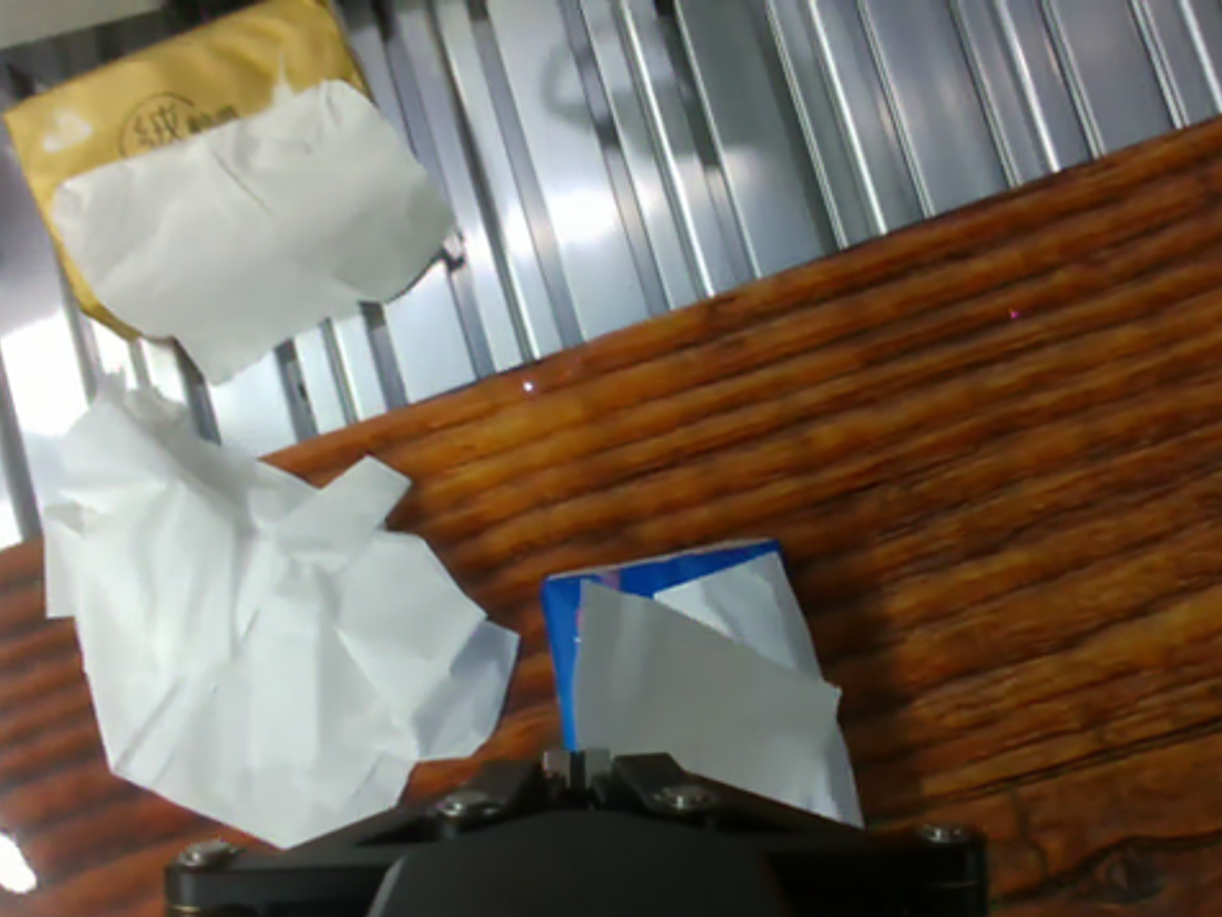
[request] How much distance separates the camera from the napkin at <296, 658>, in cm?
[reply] about 44.2 cm
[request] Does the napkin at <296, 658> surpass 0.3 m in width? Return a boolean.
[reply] false
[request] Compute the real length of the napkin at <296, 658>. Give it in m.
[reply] about 0.193 m
